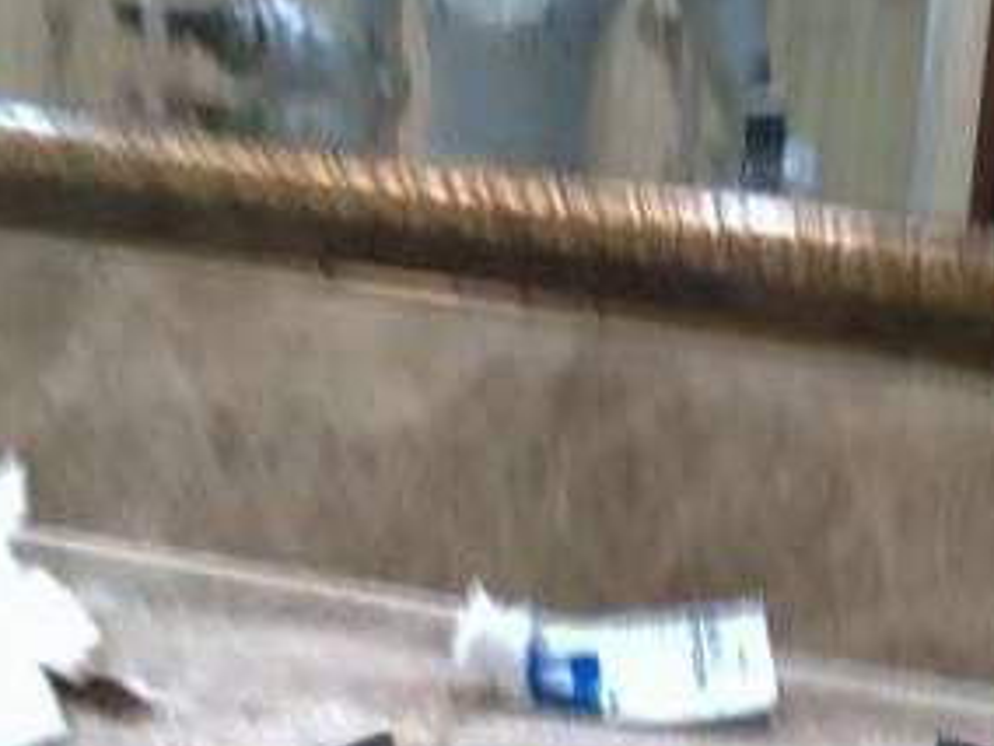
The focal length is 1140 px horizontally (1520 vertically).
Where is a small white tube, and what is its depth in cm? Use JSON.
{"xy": [694, 660], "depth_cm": 54.6}
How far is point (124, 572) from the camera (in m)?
0.613
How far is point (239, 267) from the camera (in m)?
0.612
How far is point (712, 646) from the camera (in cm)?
55.2
